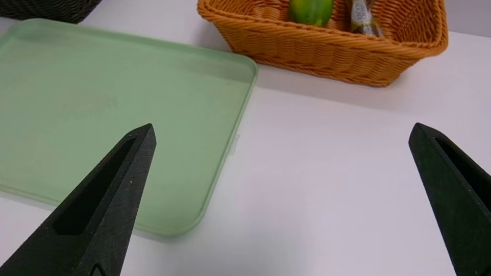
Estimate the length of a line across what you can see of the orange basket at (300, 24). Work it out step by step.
Actual size ≈ 27.1 cm
Edges: (214, 24), (446, 24)
Apparent size = 446 - 214 = 232 px
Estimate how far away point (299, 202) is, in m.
0.342
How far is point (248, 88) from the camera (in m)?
0.435
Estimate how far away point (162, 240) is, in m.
0.316
